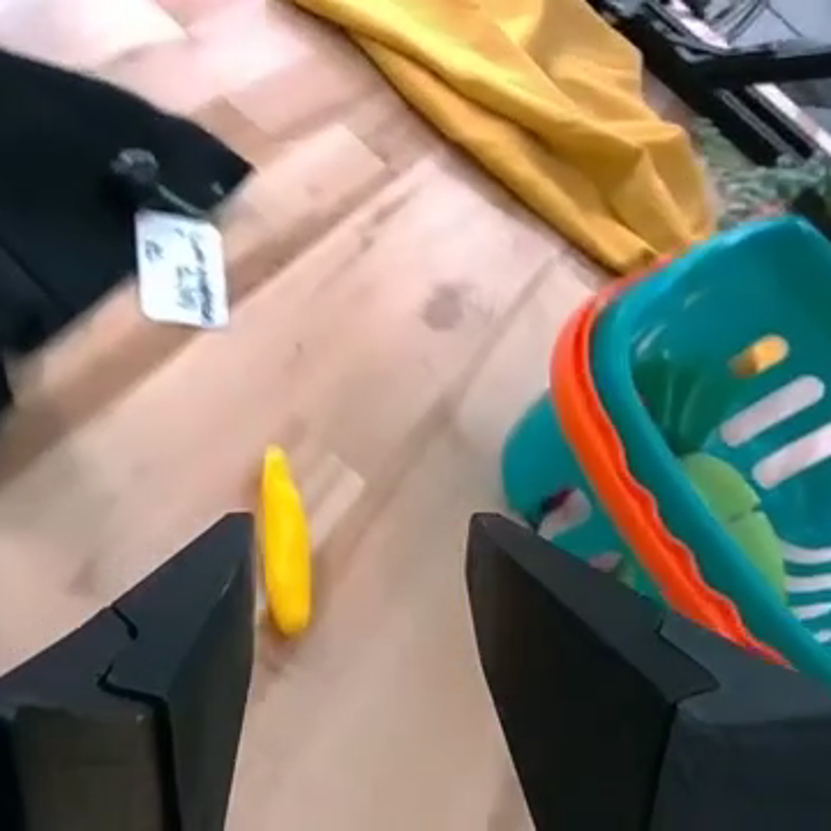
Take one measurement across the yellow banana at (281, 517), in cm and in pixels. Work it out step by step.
Physical span ≈ 6.8 cm
Edges: (276, 446), (292, 639)
Span in the image = √((292 − 276)² + (639 − 446)²) = 194 px
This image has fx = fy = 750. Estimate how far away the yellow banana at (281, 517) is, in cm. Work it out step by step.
Distance from the camera = focal length × physical span ÷ span in the image = 750 × 6.8 ÷ 194 = 26.3 cm
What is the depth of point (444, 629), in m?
0.279
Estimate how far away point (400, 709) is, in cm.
25.6
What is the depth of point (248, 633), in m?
0.093
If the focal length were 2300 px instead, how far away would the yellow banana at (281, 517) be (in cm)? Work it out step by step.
Distance from the camera = focal length × physical span ÷ span in the image = 2300 × 6.8 ÷ 194 = 80.6 cm
